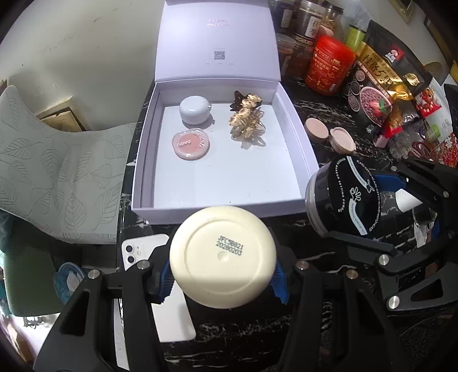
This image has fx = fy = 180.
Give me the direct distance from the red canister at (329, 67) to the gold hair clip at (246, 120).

~27.6 centimeters.

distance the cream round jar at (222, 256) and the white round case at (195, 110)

~22.6 centimeters.

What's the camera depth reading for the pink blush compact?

~25.1 centimeters.

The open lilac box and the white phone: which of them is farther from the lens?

The open lilac box.

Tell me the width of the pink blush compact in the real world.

~5.5 centimeters.

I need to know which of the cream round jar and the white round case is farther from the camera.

The white round case.

